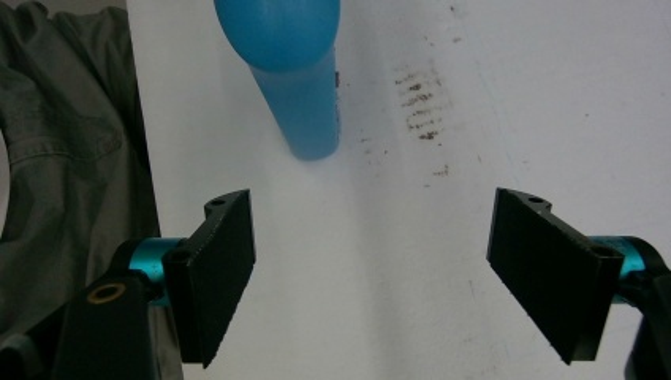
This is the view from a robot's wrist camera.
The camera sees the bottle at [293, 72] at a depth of 144 mm.
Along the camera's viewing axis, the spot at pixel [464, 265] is 279 mm out.
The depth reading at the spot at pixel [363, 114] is 301 mm.
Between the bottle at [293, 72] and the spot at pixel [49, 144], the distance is 274 mm.
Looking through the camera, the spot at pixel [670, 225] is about 283 mm away.
